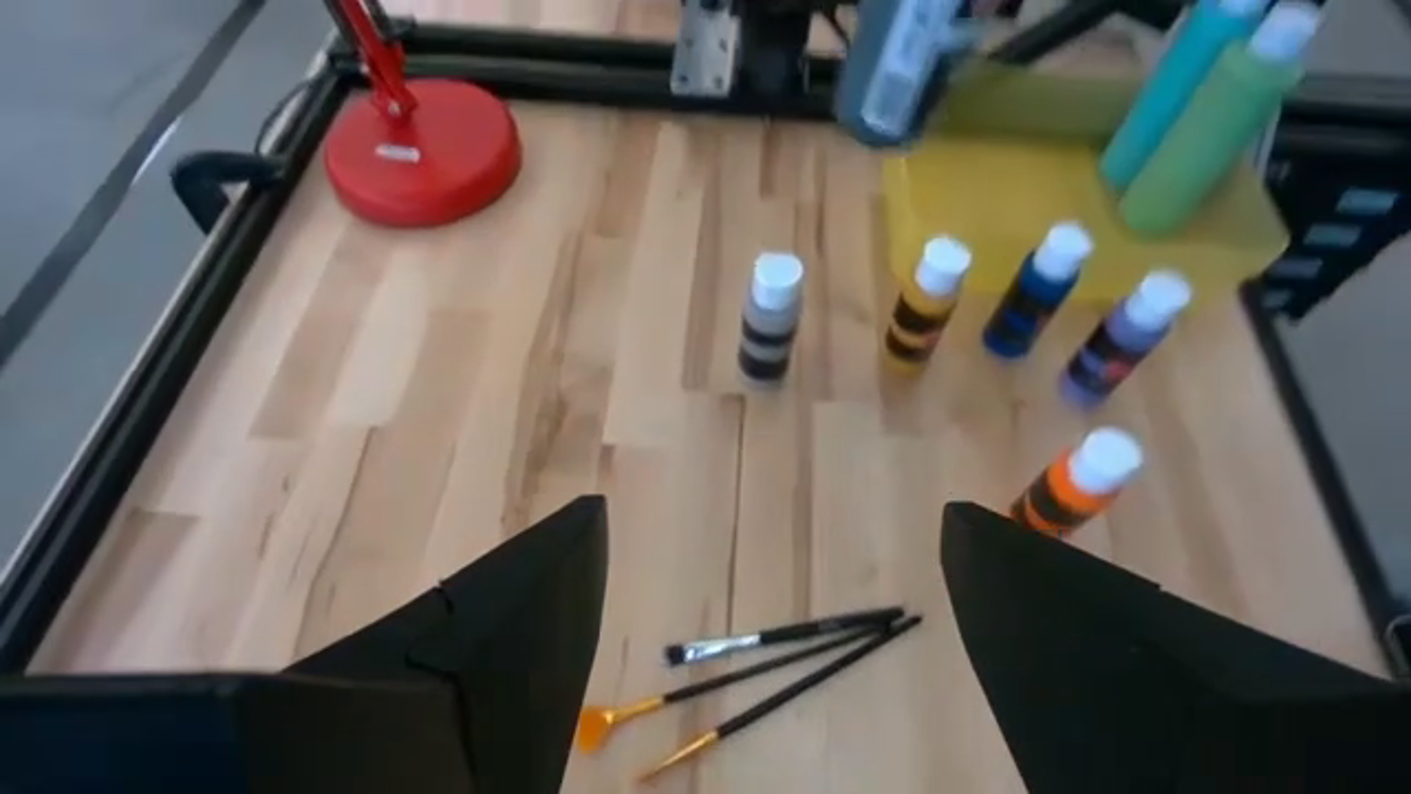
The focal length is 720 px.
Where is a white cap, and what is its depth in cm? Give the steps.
Location: (1105, 462)
Edges: (1078, 487), (1129, 435)
Size in pixels = √((1129 - 1078)² + (487 - 435)²) = 73 px
True size ≈ 3.4 cm
Depth = focal length · true size / size in pixels = 720 · 3.4 / 73 = 33.5 cm
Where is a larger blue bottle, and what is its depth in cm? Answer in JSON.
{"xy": [1187, 67], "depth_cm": 49.5}
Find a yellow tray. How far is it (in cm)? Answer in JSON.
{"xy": [997, 177], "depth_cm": 58.3}
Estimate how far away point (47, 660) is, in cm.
36.6
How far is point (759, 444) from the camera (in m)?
0.449
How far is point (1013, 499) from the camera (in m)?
0.435
